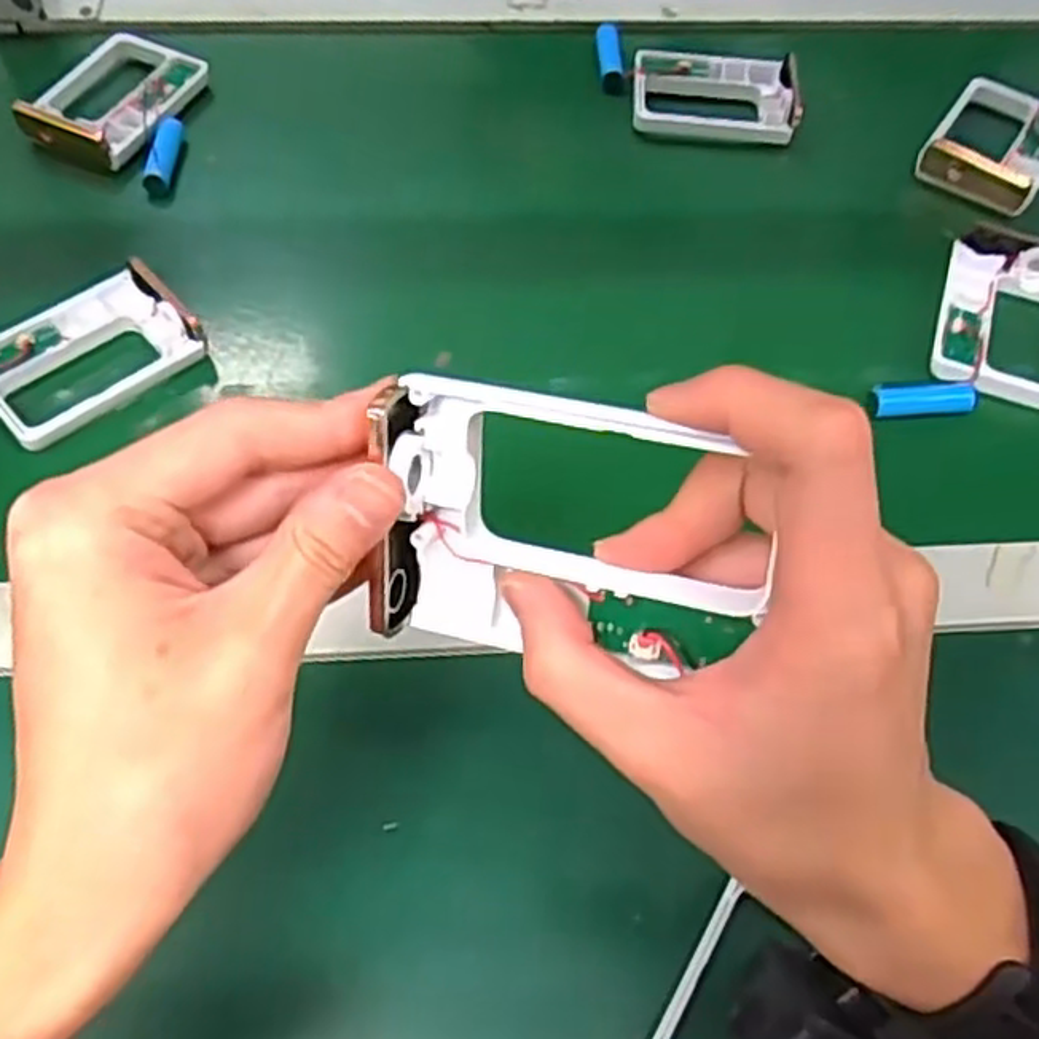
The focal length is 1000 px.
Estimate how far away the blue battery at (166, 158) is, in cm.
56.6
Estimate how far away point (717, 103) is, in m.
0.605
